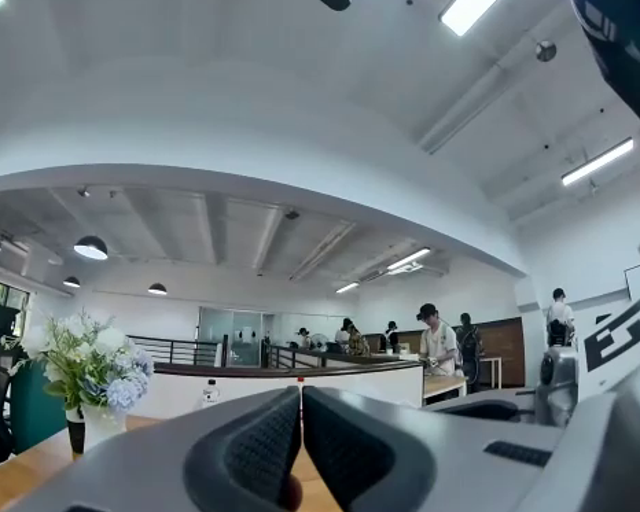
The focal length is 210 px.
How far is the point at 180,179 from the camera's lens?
1190 millimetres

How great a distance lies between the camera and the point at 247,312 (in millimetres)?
5453

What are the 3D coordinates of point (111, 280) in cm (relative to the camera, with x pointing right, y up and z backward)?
(-575.0, -47.9, -408.2)

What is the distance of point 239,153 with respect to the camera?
133.9 centimetres

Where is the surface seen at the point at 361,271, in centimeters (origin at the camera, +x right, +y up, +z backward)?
(115.6, -40.2, -568.5)

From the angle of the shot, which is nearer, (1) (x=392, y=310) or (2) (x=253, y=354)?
(2) (x=253, y=354)

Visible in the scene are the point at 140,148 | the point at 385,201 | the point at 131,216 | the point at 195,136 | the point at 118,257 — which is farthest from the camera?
the point at 118,257

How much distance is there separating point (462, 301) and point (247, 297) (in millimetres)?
5495

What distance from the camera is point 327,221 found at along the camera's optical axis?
4.332m

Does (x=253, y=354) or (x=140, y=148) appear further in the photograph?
(x=253, y=354)

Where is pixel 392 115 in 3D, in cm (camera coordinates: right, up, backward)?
(89.5, 171.4, -230.7)

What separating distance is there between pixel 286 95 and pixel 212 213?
296.6 centimetres

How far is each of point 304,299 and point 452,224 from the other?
178.82 inches

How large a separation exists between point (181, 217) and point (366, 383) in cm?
464.0

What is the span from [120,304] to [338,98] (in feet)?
22.428

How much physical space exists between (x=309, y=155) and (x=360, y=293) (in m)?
5.627

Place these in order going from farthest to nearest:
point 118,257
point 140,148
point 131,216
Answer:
point 118,257, point 131,216, point 140,148

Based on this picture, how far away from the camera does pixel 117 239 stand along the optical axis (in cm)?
397.6

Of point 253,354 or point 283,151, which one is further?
point 253,354

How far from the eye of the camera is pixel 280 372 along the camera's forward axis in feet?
2.973

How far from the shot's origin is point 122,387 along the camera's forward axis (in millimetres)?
153

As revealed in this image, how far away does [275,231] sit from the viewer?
14.744 ft

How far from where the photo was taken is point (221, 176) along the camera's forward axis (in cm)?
123.5
